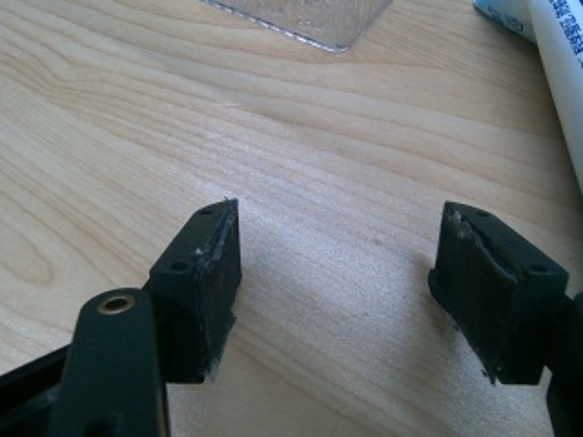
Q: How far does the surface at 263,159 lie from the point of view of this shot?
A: approximately 13cm
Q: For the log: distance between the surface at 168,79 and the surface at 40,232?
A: approximately 7cm
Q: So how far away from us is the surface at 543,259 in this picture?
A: approximately 7cm
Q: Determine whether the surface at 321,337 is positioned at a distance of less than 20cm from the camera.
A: yep
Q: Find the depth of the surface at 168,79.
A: approximately 15cm
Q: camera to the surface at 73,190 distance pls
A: approximately 13cm
